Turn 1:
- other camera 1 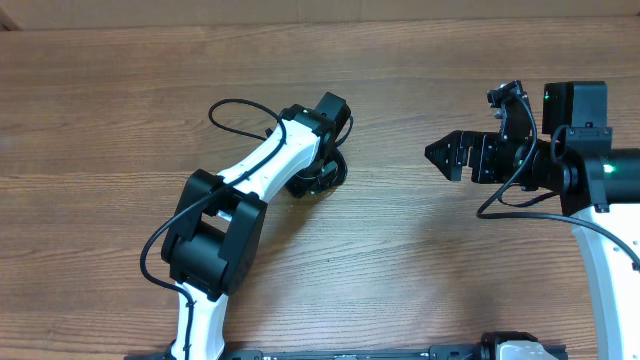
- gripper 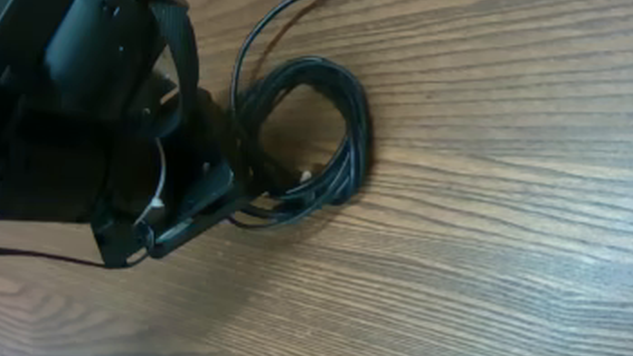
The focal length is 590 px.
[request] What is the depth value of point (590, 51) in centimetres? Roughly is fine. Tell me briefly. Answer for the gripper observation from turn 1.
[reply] It's about 33cm away.
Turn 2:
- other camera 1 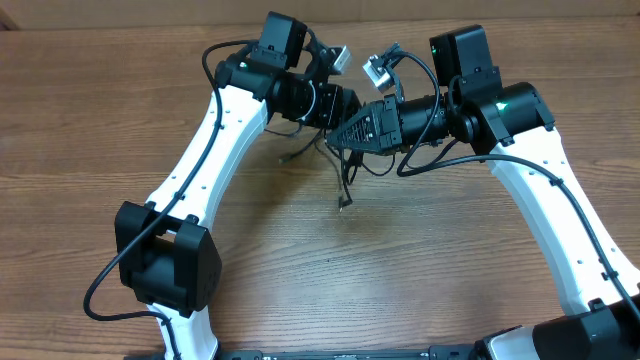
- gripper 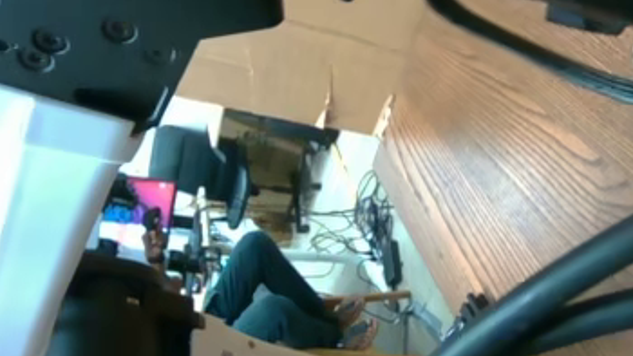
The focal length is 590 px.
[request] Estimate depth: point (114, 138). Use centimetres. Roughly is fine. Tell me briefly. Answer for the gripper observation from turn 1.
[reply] Somewhere near 29cm.
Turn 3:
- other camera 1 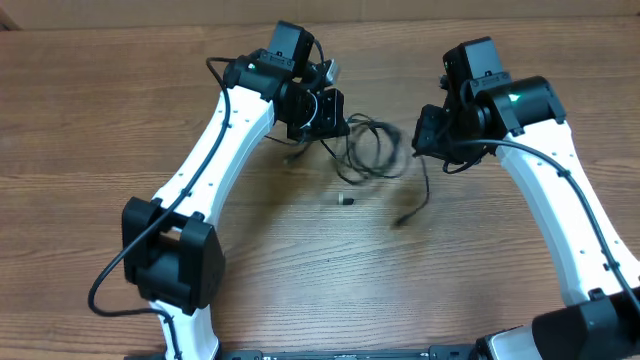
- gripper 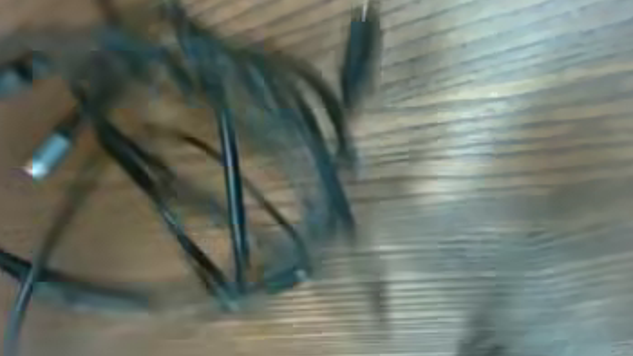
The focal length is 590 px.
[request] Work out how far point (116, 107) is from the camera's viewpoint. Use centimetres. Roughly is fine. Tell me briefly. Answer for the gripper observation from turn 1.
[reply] That's 26cm.
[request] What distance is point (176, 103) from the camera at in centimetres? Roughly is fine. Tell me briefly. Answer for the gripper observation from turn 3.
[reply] It's about 34cm away.
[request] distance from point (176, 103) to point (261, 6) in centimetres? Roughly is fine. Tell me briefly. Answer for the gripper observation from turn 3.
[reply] That's roughly 7cm.
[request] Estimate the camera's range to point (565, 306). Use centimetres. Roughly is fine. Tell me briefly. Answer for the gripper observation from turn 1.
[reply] About 32cm.
